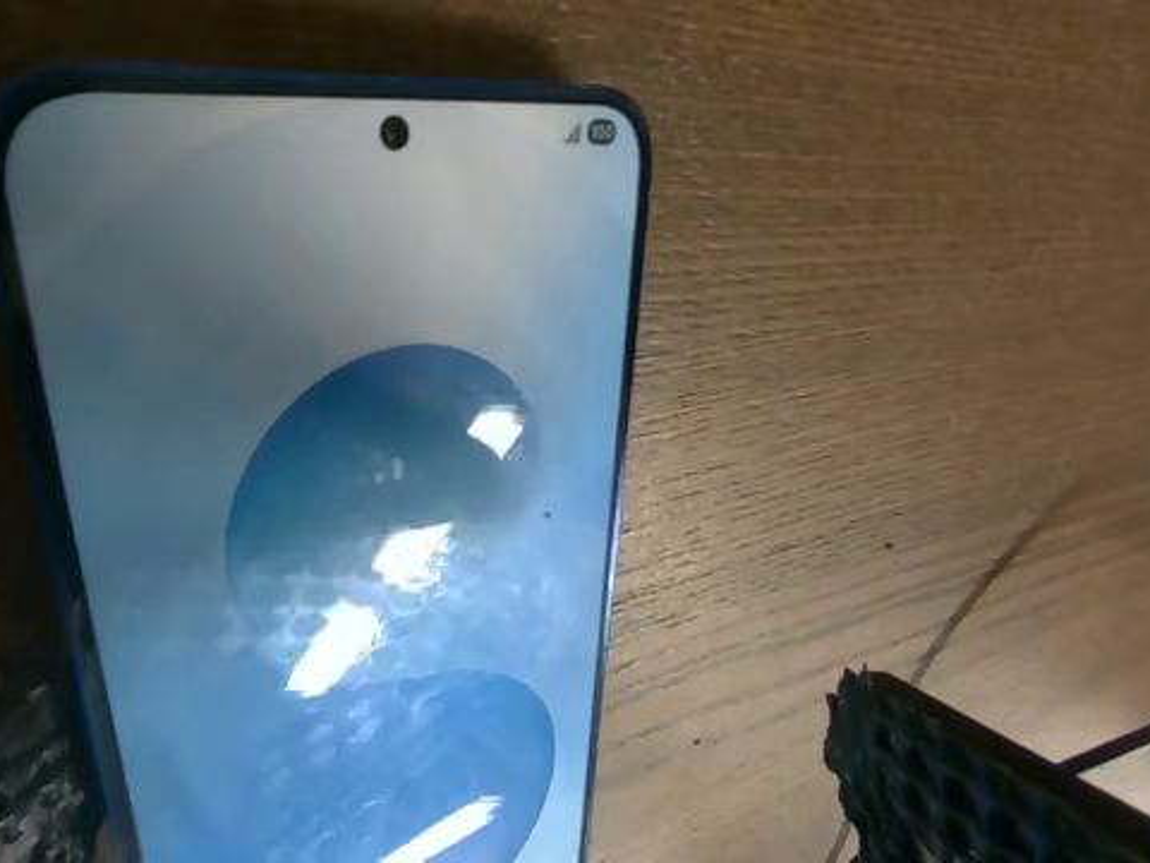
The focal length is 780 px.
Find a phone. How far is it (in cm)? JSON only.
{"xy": [319, 255], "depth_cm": 7.7}
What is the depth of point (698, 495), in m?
0.136
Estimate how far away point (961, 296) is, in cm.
15.5
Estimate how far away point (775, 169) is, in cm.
11.9
